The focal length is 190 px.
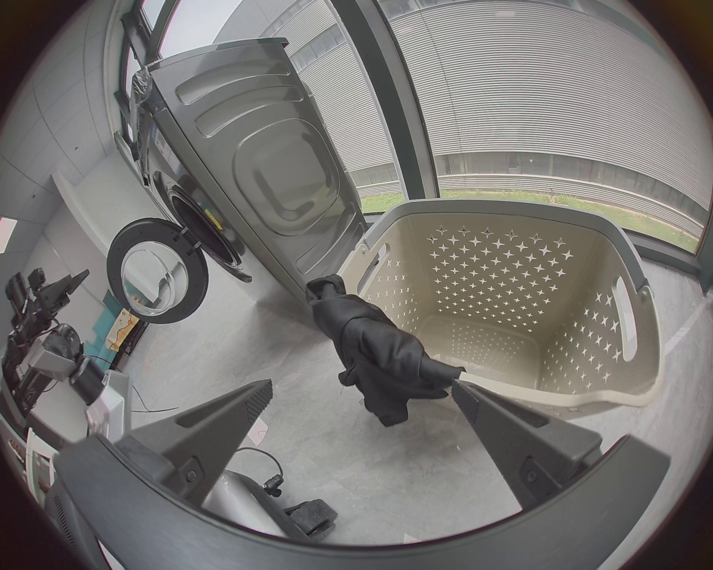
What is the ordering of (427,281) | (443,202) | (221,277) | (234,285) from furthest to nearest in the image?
(221,277)
(234,285)
(427,281)
(443,202)

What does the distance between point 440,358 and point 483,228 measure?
332 mm

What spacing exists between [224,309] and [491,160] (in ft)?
4.994

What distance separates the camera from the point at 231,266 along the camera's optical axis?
0.607 meters

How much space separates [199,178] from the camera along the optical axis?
0.828ft

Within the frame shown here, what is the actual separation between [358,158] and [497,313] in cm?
78.8

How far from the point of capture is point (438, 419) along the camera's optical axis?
0.359 meters

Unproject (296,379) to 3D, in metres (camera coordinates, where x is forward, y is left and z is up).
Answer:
(0.568, 0.194, -0.306)

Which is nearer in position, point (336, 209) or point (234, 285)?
point (336, 209)

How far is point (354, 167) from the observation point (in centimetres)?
80.5

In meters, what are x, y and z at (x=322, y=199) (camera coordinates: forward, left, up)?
(0.496, 0.093, 0.231)

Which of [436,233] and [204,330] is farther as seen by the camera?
[204,330]

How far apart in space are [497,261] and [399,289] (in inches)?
7.73

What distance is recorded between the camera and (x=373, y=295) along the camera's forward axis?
1.078 feet

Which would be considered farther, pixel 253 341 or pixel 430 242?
pixel 253 341

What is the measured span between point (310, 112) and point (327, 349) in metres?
0.699

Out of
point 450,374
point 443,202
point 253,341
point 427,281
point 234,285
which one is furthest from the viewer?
point 234,285

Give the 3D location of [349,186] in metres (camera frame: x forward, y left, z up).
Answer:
(0.570, 0.024, 0.312)

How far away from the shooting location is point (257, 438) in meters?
0.465

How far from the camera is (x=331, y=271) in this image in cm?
56.3

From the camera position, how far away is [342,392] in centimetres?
49.0

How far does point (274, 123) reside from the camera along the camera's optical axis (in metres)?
0.335

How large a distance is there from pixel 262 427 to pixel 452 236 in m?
0.734
